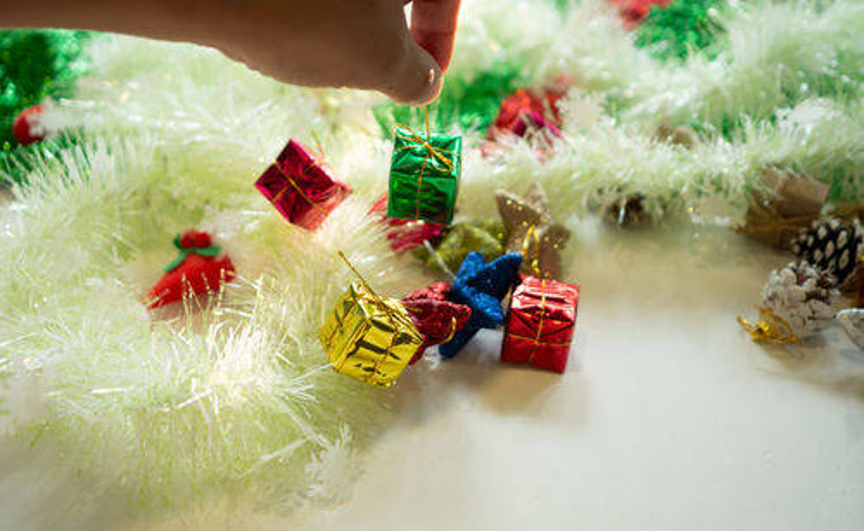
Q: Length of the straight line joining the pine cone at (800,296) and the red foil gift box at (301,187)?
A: distance from the pine cone at (800,296) to the red foil gift box at (301,187) is roughly 17.2 cm
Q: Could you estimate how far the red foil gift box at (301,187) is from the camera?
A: Along the camera's viewing axis, the red foil gift box at (301,187) is 35.0 cm out.
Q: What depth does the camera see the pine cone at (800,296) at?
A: The camera is separated from the pine cone at (800,296) by 34.1 cm.
